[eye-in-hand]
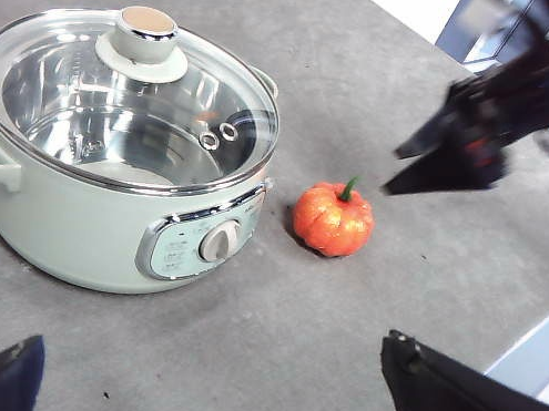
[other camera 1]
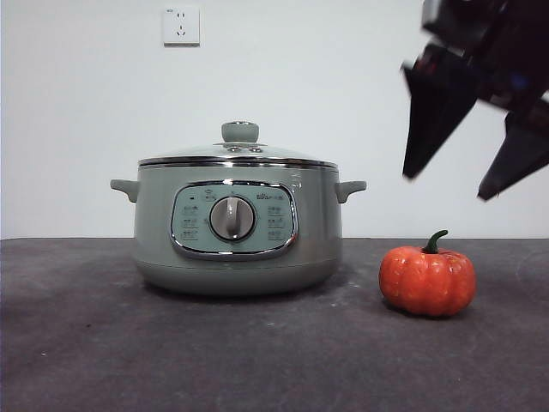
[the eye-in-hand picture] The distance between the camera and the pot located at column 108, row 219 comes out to 34.8 centimetres.
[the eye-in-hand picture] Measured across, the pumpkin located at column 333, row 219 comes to 8.1 centimetres.
